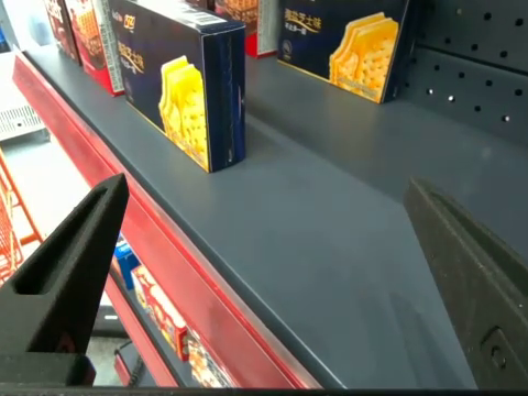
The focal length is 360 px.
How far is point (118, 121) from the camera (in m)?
0.35
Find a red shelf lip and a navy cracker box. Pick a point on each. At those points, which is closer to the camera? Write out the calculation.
Red shelf lip: at (250, 352), depth ≈ 19.0 cm
Navy cracker box: at (345, 39), depth ≈ 39.7 cm
Comparison: 19.0 < 39.7
Closer: red shelf lip
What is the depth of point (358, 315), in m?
0.20
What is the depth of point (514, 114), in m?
0.34
